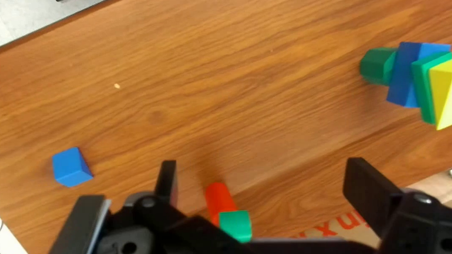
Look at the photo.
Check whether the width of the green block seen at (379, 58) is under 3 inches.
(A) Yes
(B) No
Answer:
(A) Yes
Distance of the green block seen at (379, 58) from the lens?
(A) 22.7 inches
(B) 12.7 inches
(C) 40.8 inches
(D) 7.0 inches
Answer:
(B) 12.7 inches
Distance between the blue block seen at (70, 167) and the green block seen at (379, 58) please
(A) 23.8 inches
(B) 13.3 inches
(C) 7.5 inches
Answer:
(B) 13.3 inches
